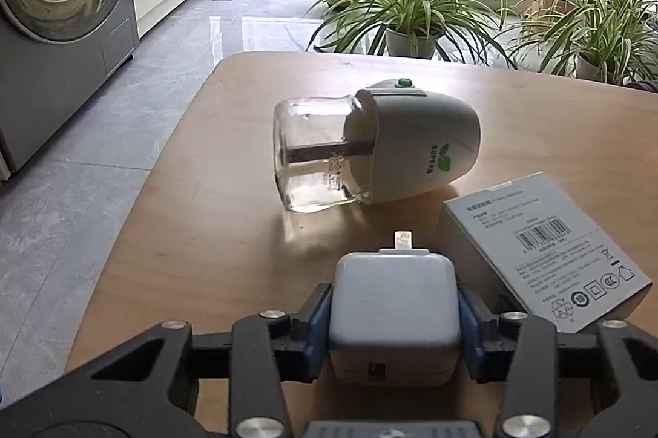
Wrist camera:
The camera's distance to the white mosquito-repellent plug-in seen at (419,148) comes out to 7 inches.
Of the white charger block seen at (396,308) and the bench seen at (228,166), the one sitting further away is the bench.
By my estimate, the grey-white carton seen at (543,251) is 6 inches from the camera.
